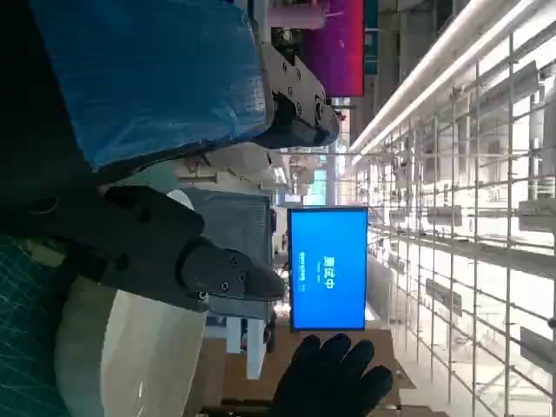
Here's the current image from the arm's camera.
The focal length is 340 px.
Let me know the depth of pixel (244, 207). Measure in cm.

119.9 cm

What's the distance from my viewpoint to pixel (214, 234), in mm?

1259 mm

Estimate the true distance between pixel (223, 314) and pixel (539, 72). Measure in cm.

366.8 cm

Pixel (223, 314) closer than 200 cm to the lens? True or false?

True

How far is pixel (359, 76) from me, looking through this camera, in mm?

1940 mm

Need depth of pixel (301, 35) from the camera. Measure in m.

1.893 m

